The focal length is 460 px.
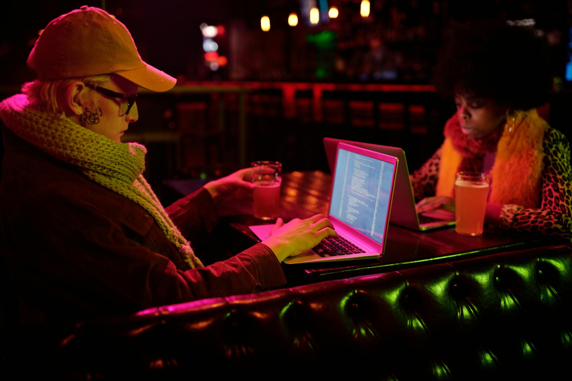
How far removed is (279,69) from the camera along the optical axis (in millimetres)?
11742

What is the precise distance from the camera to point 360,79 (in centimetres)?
650

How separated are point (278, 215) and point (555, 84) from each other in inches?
144

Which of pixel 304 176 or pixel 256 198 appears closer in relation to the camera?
pixel 256 198

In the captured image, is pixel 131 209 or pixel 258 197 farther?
pixel 258 197

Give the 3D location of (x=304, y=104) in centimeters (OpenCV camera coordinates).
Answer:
(28, -135, 724)

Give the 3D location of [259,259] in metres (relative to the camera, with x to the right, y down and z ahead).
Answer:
(-0.07, 0.19, 1.27)

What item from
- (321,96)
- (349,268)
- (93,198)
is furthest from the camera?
(321,96)

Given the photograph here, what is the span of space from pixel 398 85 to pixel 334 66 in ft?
14.0

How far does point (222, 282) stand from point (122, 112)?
0.53 metres

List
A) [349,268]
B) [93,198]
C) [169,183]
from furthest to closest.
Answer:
[169,183], [349,268], [93,198]

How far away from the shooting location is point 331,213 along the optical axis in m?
1.80

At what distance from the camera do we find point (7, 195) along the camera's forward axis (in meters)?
1.11

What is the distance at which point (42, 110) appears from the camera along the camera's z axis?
1170 millimetres

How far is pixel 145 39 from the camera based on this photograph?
31.9 feet

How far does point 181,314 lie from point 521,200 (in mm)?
1553

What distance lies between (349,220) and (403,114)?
4.23 metres

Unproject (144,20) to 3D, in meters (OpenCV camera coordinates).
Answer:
(-2.86, -3.44, 9.37)

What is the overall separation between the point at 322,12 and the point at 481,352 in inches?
348

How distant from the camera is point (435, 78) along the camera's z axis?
2.42 meters

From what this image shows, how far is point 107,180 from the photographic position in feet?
3.97

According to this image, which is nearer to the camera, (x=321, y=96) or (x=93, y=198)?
(x=93, y=198)

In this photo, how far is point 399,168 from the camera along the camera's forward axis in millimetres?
1483
